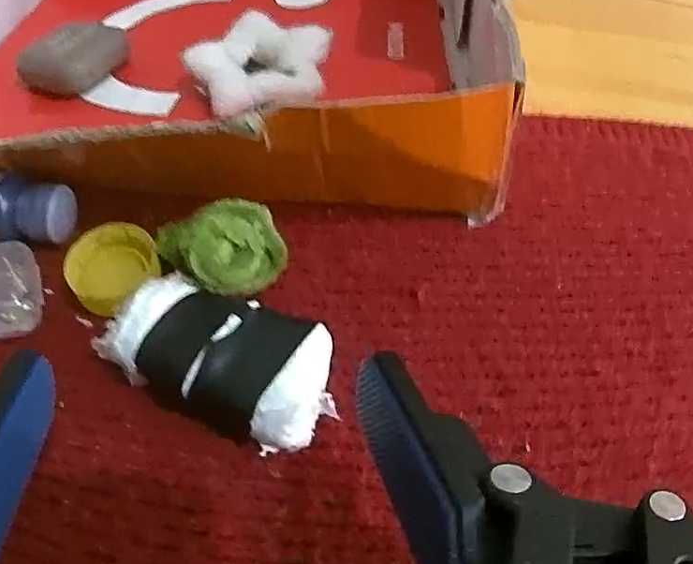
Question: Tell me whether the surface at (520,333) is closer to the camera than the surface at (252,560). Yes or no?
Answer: no

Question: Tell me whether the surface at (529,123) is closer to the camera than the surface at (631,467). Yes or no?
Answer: no

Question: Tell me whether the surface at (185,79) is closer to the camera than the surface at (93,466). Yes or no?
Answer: no

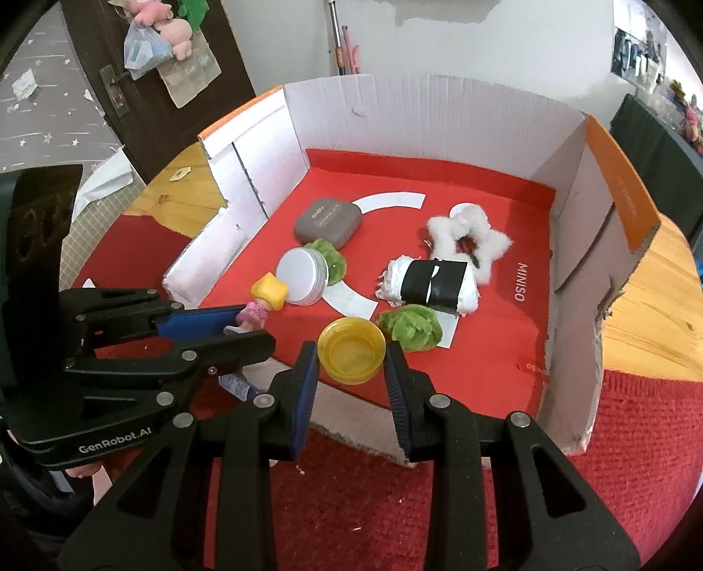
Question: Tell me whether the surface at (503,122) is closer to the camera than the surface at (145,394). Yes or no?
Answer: no

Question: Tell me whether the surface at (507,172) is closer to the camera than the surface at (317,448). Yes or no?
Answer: no

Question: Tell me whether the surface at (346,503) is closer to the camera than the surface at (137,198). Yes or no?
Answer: yes

